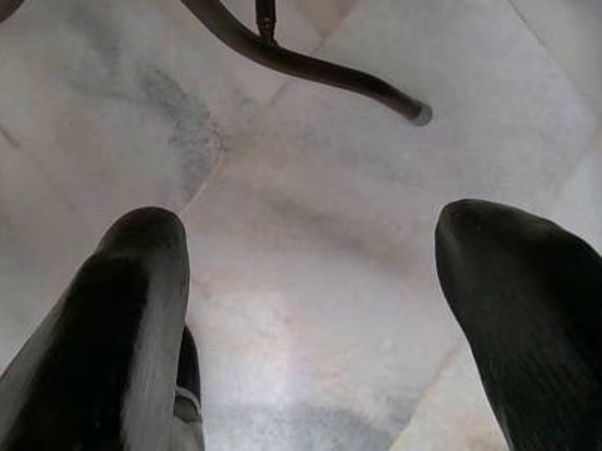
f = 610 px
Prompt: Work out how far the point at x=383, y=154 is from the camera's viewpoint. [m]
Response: About 0.693 m.

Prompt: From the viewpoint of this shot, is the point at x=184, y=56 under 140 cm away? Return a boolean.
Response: True

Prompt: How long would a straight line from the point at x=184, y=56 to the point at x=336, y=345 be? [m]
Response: About 0.358 m.

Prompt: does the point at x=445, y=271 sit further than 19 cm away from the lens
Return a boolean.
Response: False

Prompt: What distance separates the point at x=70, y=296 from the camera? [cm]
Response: About 7.0 cm.

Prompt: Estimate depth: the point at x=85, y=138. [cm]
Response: About 62.4 cm.

